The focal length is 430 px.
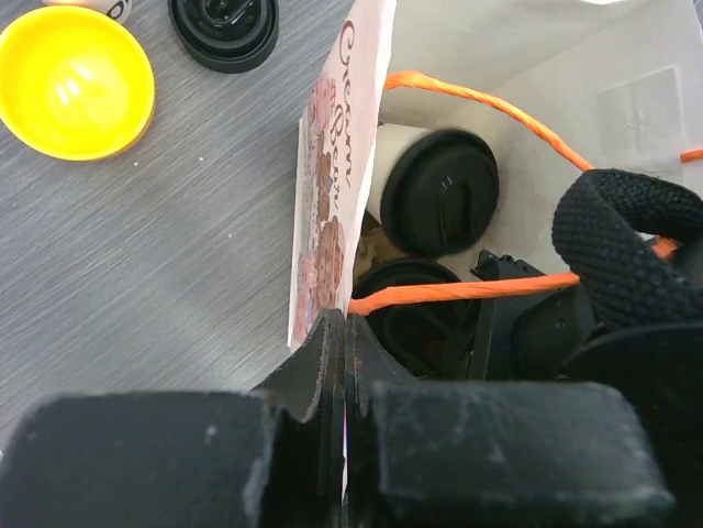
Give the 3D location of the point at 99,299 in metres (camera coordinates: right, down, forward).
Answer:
(-0.223, 0.029, 0.377)

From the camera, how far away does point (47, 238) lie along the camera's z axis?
368 mm

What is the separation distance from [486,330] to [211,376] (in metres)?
0.30

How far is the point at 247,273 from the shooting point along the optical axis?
39.7cm

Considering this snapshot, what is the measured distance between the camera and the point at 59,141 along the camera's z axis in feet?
1.09

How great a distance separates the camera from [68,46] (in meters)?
0.33

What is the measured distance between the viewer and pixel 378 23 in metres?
0.13

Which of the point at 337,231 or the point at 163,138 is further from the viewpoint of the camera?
the point at 163,138

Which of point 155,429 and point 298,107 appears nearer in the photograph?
point 155,429

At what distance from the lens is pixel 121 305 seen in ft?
1.25

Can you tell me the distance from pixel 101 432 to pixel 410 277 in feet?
0.88

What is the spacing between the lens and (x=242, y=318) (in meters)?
0.40

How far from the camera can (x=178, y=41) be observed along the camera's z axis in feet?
1.24

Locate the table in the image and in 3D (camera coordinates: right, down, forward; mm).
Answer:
(166, 275), at (-167, 8, 386)

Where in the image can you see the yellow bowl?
(71, 77)

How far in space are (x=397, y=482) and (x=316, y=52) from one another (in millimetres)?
428

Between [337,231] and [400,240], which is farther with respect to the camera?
[400,240]

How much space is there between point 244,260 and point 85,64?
7.93 inches

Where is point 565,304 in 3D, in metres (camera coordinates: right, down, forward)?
(0.074, 0.013, 0.149)

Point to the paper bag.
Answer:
[330,187]

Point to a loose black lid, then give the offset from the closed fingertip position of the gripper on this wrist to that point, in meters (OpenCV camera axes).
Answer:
(225, 22), offset (-0.100, -0.216, 0.198)
